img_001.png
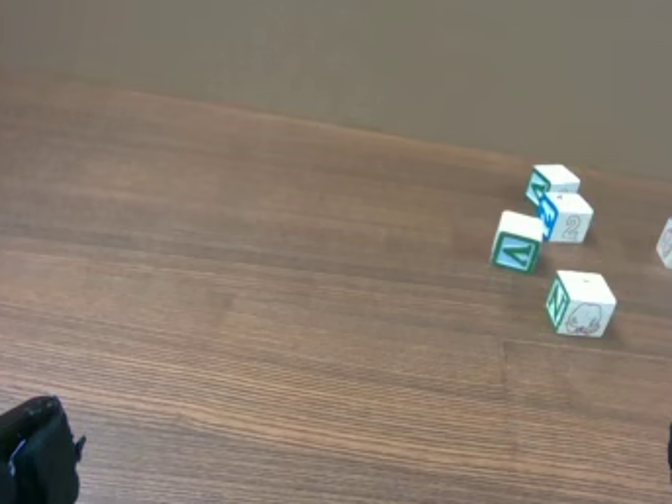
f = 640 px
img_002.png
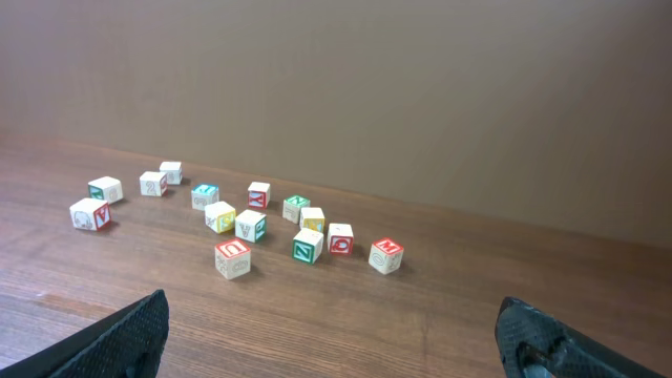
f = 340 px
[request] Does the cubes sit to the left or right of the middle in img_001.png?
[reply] Right
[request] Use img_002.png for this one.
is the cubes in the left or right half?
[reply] Left
